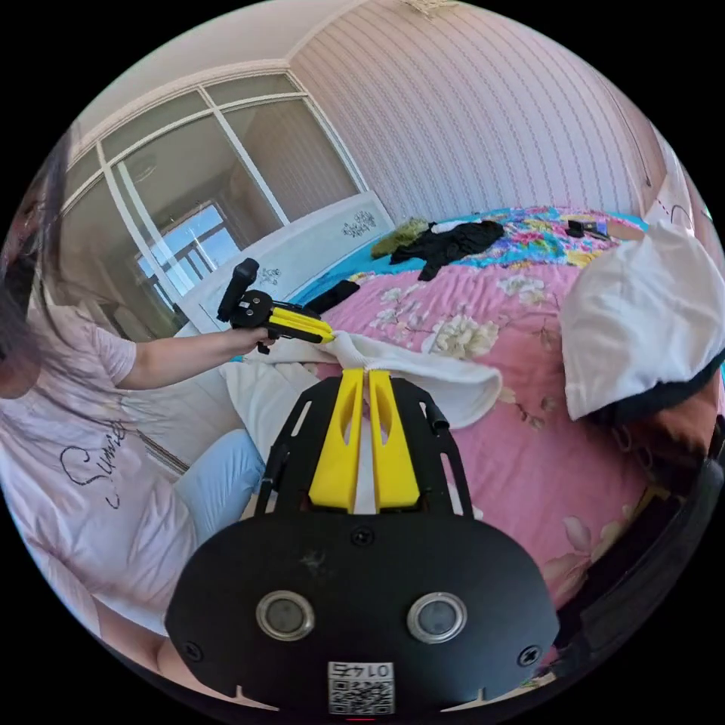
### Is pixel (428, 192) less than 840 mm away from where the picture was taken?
no

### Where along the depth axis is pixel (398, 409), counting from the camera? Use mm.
The camera is 91 mm from pixel (398, 409).

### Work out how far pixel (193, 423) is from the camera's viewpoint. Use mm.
Looks like 1236 mm.

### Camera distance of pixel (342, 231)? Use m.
1.449 m or so.

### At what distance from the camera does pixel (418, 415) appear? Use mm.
87 mm or so.

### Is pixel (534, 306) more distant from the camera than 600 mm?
no

